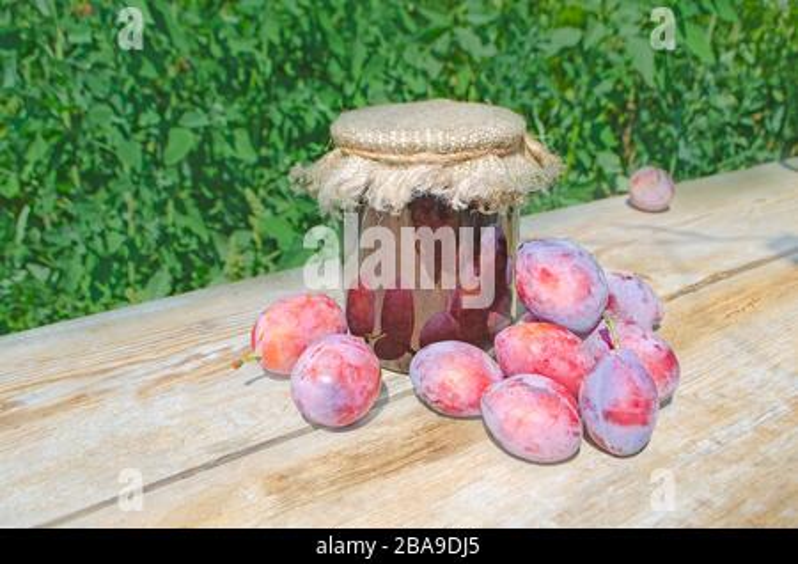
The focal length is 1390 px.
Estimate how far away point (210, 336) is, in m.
0.73
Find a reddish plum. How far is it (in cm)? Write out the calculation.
Location: (619, 403)
Opposite edges: (616, 352), (623, 454)
Span in the image = sqrt((623 - 616)**2 + (454 - 352)**2) = 102 px
Actual span ~ 4.4 cm
Depth = focal length * actual span / span in the image = 1390 * 4.4 / 102 = 60.0 cm
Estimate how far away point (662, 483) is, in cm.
58.5
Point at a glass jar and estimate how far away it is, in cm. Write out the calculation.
Location: (428, 277)
Opposite edges: (346, 297), (513, 258)
Span in the image = sqrt((513 - 346)**2 + (297 - 258)**2) = 171 px
Actual span ~ 8.1 cm
Depth = focal length * actual span / span in the image = 1390 * 8.1 / 171 = 65.8 cm
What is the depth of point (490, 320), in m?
0.68
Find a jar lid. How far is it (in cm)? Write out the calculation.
Location: (430, 156)
Opposite edges: (295, 167), (554, 156)
Span in the image = sqrt((554 - 295)**2 + (167 - 156)**2) = 259 px
Actual span ~ 11.7 cm
Depth = focal length * actual span / span in the image = 1390 * 11.7 / 259 = 62.8 cm
